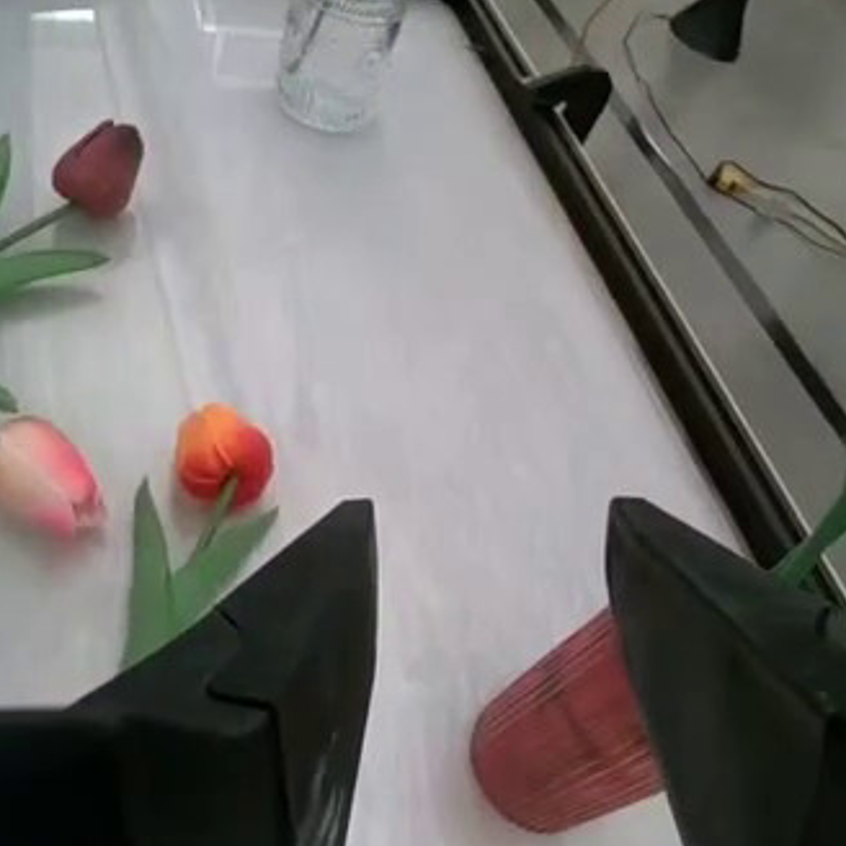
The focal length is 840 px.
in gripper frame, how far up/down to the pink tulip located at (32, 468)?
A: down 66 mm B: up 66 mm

A: down 66 mm

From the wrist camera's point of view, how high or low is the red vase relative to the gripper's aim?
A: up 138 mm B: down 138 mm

B: down 138 mm

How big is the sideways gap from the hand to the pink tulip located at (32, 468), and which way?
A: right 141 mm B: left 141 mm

B: left 141 mm

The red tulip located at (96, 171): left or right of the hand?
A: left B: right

A: left

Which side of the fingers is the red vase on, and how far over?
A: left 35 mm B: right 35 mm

B: right 35 mm

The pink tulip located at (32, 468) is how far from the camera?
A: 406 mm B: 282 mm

B: 282 mm

